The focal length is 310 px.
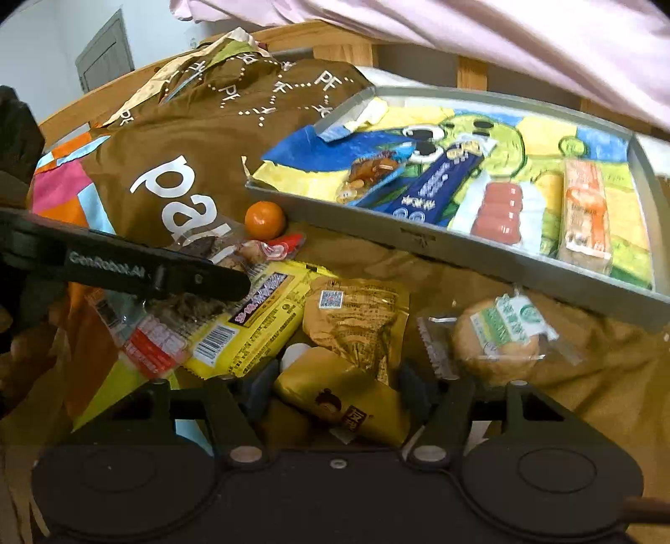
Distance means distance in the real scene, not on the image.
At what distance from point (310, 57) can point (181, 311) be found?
0.535m

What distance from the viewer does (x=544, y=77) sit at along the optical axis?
26.4 centimetres

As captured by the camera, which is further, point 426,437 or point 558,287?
point 558,287

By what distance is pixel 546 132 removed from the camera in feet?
0.849

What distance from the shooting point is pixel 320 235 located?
242 millimetres

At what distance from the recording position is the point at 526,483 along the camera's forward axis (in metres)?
0.041

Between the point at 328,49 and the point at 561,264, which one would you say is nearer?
the point at 561,264

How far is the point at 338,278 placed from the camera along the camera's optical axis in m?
0.196

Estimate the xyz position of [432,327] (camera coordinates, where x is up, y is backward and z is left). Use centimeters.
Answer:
(-2.2, -17.9, -5.5)

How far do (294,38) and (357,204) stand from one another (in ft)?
1.474

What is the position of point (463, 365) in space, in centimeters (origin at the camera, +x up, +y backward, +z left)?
(-3.9, -14.5, -6.2)

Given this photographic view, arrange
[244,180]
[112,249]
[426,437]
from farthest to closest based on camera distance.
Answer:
[244,180] → [112,249] → [426,437]

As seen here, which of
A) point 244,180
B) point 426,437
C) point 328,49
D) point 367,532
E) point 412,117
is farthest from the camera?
point 328,49

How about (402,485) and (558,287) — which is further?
(558,287)

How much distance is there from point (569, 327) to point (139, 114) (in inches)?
21.68

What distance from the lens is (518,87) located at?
0.322m

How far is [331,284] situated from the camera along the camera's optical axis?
0.190m

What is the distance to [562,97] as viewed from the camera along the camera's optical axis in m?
0.292

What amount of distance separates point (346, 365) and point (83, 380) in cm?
16.9

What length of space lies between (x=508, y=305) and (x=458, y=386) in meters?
0.085

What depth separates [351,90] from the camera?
36.6 centimetres

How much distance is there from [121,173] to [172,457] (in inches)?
14.21

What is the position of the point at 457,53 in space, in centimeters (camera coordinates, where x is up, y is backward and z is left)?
(32.6, -31.9, -16.1)
